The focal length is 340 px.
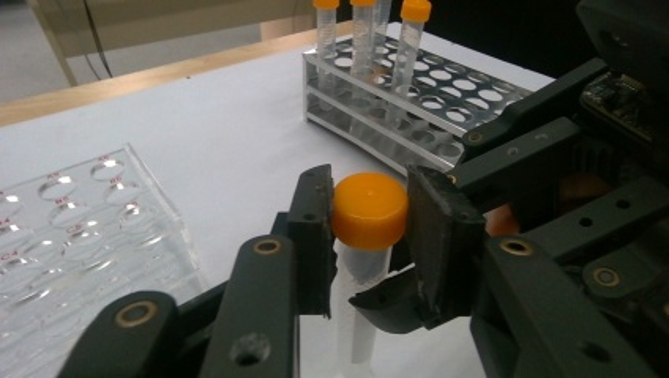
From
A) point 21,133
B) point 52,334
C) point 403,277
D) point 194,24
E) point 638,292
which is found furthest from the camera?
point 194,24

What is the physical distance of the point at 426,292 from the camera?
86 millimetres

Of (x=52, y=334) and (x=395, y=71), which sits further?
(x=395, y=71)

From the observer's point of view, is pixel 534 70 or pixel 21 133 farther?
pixel 534 70

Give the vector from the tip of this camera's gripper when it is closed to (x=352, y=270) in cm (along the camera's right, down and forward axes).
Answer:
(-0.4, 2.3, -0.6)

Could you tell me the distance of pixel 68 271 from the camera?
14.4 centimetres

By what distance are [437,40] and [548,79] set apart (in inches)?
7.18

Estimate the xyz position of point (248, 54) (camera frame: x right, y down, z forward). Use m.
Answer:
(-0.136, -0.214, 0.541)

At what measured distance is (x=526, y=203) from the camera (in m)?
0.132

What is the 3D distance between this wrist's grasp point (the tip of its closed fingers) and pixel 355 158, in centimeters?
21.2

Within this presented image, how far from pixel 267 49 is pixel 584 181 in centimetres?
53.1

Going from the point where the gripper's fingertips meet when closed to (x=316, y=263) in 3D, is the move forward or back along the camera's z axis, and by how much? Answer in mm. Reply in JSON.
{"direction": "back", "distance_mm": 33}

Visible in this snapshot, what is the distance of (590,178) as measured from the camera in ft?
0.393

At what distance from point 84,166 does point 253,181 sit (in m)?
0.125

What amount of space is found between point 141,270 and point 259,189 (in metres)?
0.129

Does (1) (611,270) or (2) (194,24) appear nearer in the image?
(1) (611,270)

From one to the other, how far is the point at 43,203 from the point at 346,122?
231 millimetres

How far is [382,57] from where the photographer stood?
31.6cm

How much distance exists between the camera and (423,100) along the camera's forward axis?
0.260m

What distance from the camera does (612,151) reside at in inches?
4.20

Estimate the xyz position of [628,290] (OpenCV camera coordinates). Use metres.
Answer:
(0.069, 0.024, 0.080)

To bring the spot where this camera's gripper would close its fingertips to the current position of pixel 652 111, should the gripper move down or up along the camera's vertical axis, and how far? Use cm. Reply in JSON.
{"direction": "up", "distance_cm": 2.6}

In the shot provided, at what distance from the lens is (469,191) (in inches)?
4.85

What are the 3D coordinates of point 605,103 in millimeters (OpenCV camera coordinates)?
(89, -28, 112)

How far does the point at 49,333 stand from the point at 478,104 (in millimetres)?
288

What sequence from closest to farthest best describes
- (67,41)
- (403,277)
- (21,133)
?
(403,277)
(21,133)
(67,41)

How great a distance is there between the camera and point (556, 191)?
128 millimetres
